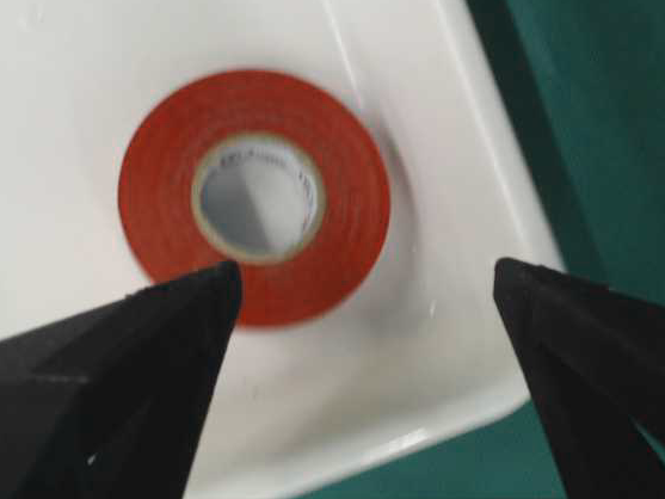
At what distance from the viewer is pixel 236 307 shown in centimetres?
15.5

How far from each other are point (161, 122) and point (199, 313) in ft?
0.32

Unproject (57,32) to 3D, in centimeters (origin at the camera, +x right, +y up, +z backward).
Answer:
(-8.2, 6.4, -23.1)

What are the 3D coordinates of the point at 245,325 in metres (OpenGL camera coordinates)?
(-0.023, -0.020, -0.207)

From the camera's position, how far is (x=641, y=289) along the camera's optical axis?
0.25 metres

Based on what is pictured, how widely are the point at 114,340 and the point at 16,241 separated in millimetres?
133

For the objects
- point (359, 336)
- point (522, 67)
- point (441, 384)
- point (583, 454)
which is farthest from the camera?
point (522, 67)

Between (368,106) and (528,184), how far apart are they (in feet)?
0.19

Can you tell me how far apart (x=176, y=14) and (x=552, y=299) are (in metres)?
0.16

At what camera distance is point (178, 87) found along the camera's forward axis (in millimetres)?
235

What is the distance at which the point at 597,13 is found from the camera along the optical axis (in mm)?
266

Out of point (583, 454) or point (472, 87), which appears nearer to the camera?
point (583, 454)

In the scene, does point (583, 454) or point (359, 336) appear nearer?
point (583, 454)

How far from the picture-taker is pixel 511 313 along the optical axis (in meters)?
0.14

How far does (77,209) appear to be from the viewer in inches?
8.81

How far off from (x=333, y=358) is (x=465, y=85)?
0.286 feet

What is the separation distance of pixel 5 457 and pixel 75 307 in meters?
0.15

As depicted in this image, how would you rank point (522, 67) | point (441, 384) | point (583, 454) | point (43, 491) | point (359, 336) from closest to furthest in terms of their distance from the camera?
point (43, 491) < point (583, 454) < point (441, 384) < point (359, 336) < point (522, 67)

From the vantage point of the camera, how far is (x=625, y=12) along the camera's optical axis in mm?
267

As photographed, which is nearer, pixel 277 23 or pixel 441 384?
pixel 441 384

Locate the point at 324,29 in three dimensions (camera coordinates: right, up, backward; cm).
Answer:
(-0.3, 6.9, -24.4)

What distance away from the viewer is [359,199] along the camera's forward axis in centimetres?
21.9

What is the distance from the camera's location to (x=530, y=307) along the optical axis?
13.3 cm
